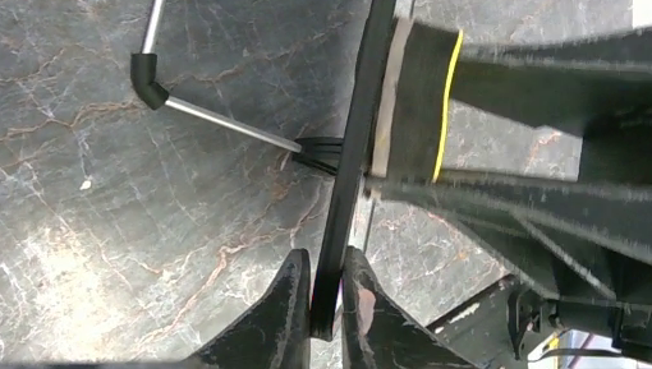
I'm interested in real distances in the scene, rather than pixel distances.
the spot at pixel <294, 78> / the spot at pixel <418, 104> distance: 20 centimeters
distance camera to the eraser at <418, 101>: 13 centimeters
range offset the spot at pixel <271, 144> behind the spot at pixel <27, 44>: 9 centimeters
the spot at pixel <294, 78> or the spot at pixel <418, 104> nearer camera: the spot at pixel <418, 104>
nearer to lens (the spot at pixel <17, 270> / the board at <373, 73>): the board at <373, 73>
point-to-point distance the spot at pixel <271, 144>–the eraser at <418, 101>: 19 centimeters
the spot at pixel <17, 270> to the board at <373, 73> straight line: 18 centimeters
